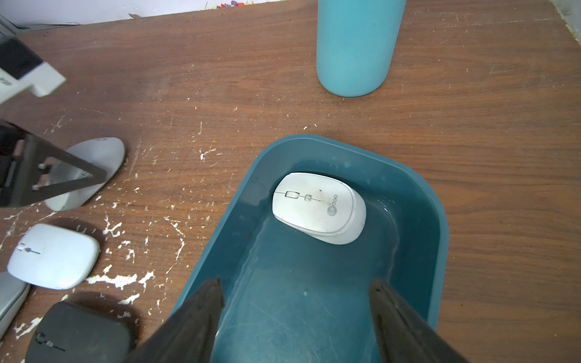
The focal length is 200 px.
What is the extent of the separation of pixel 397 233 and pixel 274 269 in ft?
0.42

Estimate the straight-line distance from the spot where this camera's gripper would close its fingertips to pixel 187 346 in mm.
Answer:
44

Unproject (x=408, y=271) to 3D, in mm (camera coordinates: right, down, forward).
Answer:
(101, 77, 176)

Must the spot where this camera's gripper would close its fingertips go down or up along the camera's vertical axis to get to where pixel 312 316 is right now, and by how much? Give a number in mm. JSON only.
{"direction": "down", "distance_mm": 70}

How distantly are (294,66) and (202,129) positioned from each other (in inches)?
6.63

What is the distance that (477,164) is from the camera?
0.23m

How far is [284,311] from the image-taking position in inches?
7.62

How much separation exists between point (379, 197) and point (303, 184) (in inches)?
3.10

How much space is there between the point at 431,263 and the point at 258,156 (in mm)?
157

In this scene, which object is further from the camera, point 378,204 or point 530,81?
point 530,81

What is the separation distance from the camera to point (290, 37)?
13.90 inches

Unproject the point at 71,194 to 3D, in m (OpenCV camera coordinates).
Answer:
(-0.258, 0.020, 0.238)

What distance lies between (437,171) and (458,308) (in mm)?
125

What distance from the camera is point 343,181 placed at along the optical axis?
0.22m

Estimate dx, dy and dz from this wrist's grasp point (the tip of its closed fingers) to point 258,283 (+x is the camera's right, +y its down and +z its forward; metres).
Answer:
(-0.034, 0.050, 0.111)

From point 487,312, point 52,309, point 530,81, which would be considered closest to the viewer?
point 487,312

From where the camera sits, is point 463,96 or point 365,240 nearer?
point 365,240

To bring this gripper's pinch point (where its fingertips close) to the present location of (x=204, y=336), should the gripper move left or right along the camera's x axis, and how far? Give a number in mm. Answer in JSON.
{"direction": "left", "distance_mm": 36}

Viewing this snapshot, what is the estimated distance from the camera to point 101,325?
0.646 ft

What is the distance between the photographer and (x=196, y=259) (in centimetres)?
22.7

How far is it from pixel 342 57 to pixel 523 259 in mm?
255

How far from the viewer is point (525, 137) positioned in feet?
0.76

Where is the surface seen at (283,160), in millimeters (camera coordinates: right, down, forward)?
(-8, -16, 210)

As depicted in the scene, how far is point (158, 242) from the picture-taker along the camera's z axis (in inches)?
9.46

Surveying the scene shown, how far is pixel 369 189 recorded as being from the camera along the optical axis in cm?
20.9

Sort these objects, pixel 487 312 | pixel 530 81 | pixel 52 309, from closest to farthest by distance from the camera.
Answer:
pixel 487 312, pixel 52 309, pixel 530 81

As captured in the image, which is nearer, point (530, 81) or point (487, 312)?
point (487, 312)
